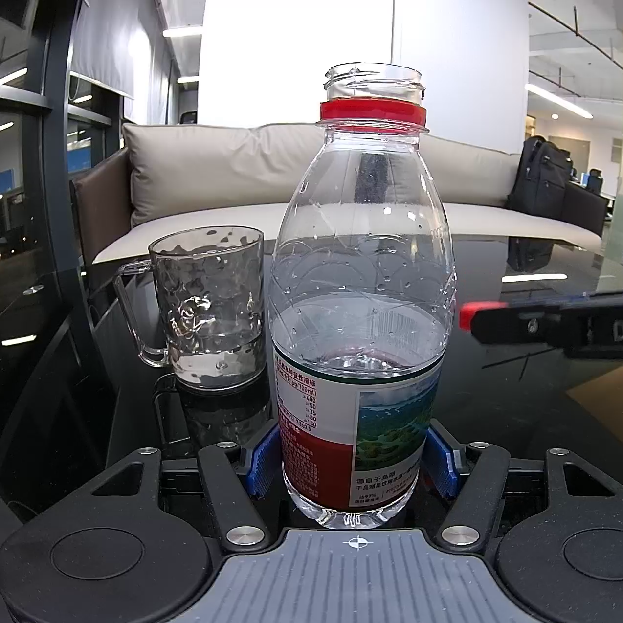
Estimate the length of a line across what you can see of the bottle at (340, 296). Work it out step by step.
Actual size ≈ 5.6 cm
Edges: (267, 296), (455, 296)
Apparent size = 455 − 267 = 188 px
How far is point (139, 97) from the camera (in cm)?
245.2
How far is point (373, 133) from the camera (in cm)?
8.5
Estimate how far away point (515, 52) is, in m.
1.741
